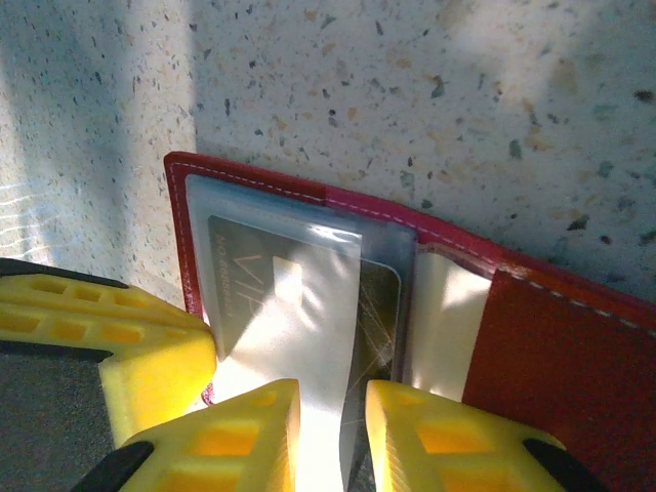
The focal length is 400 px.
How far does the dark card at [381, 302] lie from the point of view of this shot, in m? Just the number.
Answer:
0.081
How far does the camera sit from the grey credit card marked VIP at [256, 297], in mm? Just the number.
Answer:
105
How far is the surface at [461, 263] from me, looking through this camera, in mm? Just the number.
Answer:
71
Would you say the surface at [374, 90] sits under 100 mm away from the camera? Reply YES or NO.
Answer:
YES
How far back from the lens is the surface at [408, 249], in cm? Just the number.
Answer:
7.5
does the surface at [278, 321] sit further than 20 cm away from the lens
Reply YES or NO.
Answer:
NO
